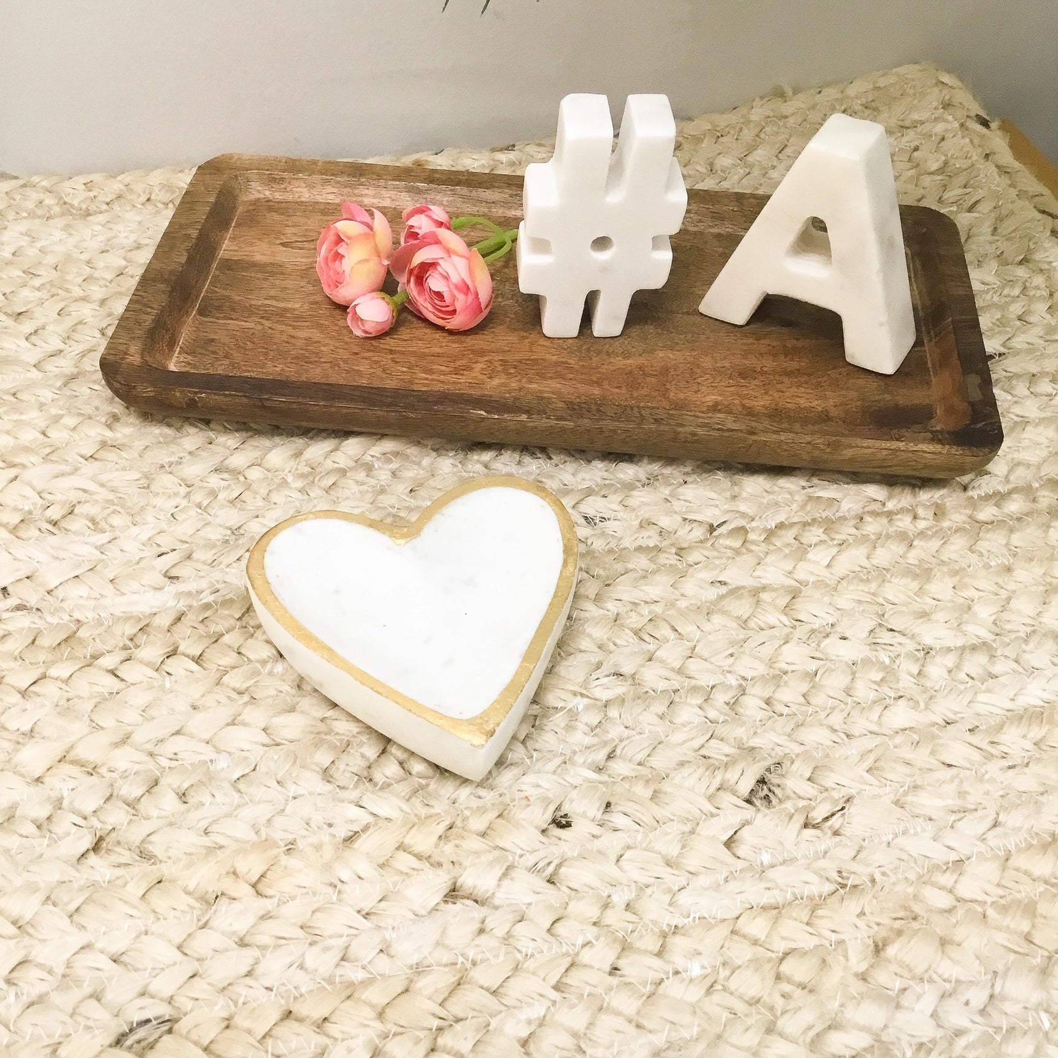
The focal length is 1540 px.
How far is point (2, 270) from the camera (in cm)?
83.7
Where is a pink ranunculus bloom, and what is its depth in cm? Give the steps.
Location: (353, 254)
Edge pixels: (339, 304), (367, 212)
Size in pixels = √((367 - 339)² + (304 - 212)²) = 96 px
True size ≈ 4.9 cm
Depth = focal length × true size / size in pixels = 1540 × 4.9 / 96 = 78.6 cm
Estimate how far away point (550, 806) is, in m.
0.641
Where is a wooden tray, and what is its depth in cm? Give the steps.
Location: (520, 377)
Edge pixels: (139, 294), (989, 389)
Size in pixels = √((989 - 139)² + (389 - 294)²) = 855 px
True size ≈ 42.9 cm
Depth = focal length × true size / size in pixels = 1540 × 42.9 / 855 = 77.3 cm
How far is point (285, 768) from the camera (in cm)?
64.8
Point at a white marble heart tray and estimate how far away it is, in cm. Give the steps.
Location: (424, 613)
Edge pixels: (259, 617), (567, 610)
Size in pixels = √((567 - 259)² + (617 - 610)²) = 308 px
True size ≈ 13.2 cm
Depth = focal length × true size / size in pixels = 1540 × 13.2 / 308 = 66.0 cm
